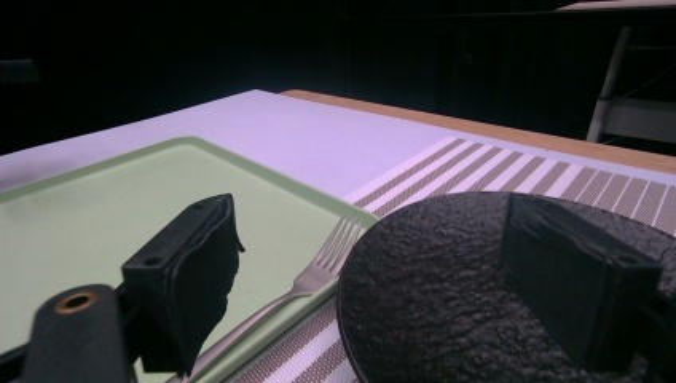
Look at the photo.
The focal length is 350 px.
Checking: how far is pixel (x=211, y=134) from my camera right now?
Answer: Around 0.520 metres.
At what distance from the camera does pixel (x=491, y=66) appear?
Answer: Around 1.652 metres.
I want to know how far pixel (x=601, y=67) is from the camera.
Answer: Around 1.425 metres.
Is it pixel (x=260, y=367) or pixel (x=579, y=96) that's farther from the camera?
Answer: Pixel (x=579, y=96).
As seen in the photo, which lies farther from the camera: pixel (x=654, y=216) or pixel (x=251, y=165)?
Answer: Pixel (x=251, y=165).
